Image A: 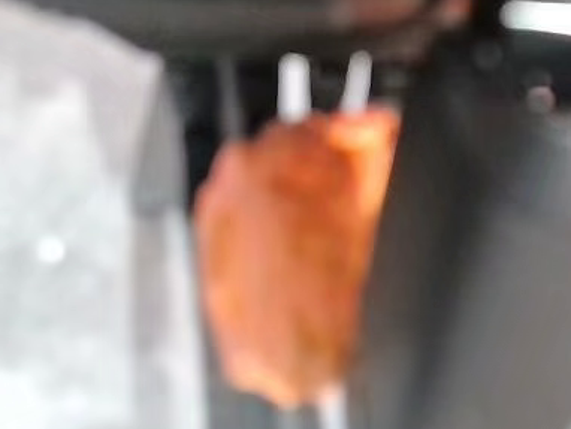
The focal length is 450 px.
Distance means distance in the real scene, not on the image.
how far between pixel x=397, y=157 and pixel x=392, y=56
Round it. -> Estimated: 1in.
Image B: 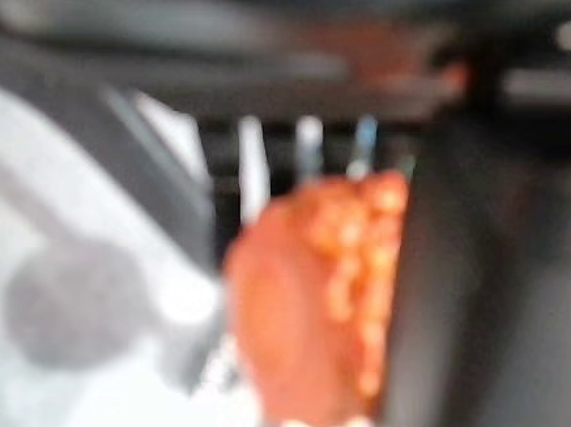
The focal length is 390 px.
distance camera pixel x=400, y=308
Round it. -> Depth: 3in.
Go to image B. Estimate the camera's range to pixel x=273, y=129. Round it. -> Roughly 5in from the viewpoint.
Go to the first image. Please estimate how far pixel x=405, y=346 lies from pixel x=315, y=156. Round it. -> Roughly 2in.
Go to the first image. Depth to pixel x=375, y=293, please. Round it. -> It's roughly 3in from the lens.
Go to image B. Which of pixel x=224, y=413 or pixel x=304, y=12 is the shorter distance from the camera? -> Closer: pixel x=304, y=12
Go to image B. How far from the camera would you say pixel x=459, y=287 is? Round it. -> Around 2in.
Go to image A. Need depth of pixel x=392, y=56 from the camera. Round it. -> Maybe 3in.
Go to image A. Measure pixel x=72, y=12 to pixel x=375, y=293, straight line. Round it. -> Roughly 2in in a straight line.
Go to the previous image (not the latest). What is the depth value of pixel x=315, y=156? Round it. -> I'd estimate 4in.
